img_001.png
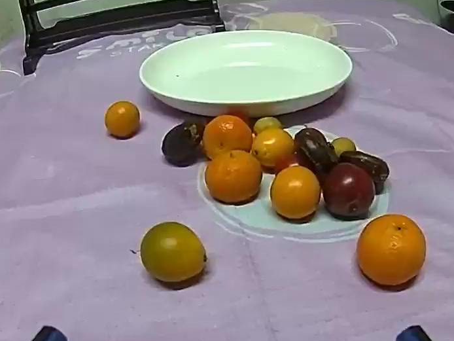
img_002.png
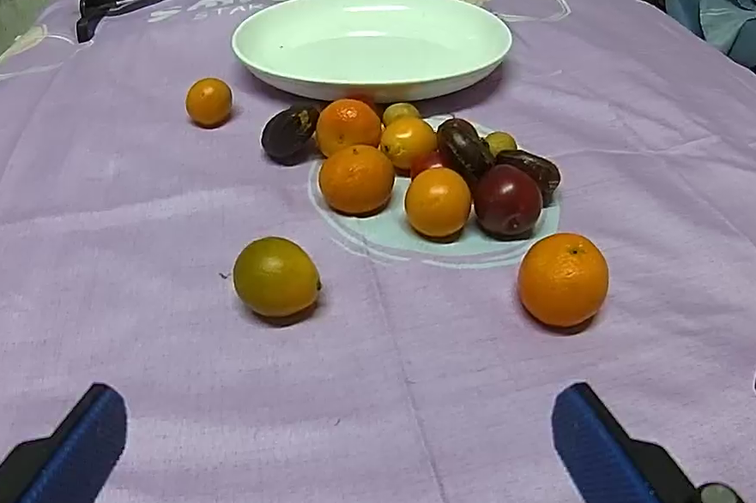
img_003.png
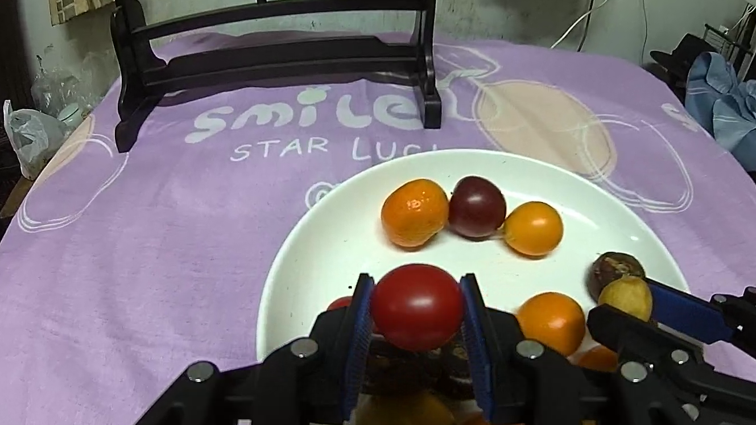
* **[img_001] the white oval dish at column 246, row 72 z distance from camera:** 50.2cm
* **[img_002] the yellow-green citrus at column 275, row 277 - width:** 3.8cm
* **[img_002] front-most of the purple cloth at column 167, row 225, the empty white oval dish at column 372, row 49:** The purple cloth
